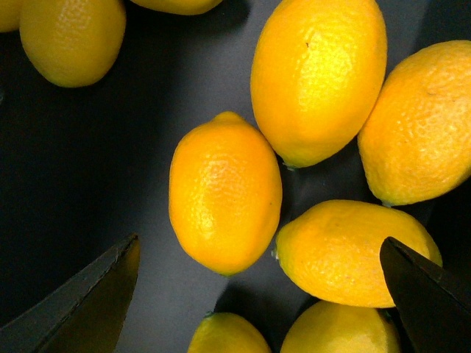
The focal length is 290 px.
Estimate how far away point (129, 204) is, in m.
0.209
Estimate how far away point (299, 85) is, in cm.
12.1
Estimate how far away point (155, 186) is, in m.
0.204
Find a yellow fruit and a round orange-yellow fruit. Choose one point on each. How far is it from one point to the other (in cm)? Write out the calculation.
Yellow fruit: pixel (319, 64), depth ≈ 11.7 cm
Round orange-yellow fruit: pixel (224, 189), depth ≈ 13.3 cm
Difference across the image ≈ 6.4 cm
Depth difference = 13.3 - 11.7 = 1.6 cm
Total distance = sqrt(difference across the image^2 + depth difference^2) = sqrt(6.4^2 + 1.6^2) = 6.6 cm
